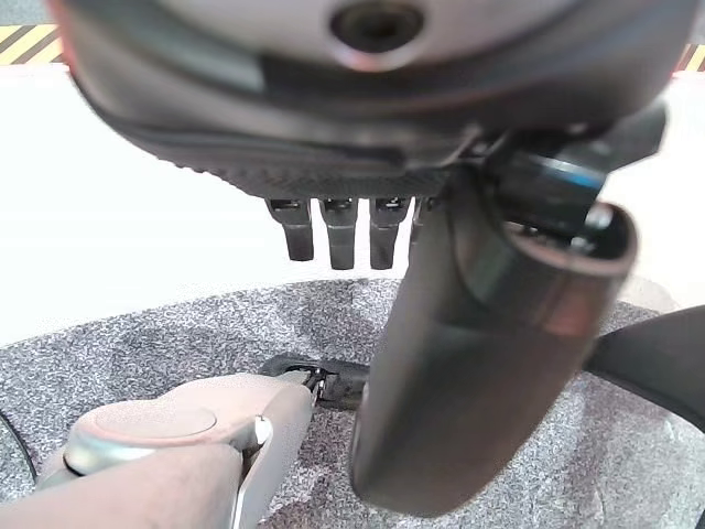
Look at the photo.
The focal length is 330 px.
The z-distance from the camera to the point at (x=566, y=440) is 53.3cm.
Comparing the point at (x=68, y=282) and the point at (x=523, y=334), the smaller distance from the camera belongs to the point at (x=523, y=334).
The depth of the point at (x=288, y=310) is 49.8cm.
Between the point at (x=535, y=420) and the point at (x=152, y=45), the one closer to the camera is the point at (x=152, y=45).
Judging by eye, the point at (x=454, y=380) is 6.1cm from the camera.
In the real scene, the point at (x=523, y=334) and the point at (x=535, y=420) are separated by 2.3cm, point to point.
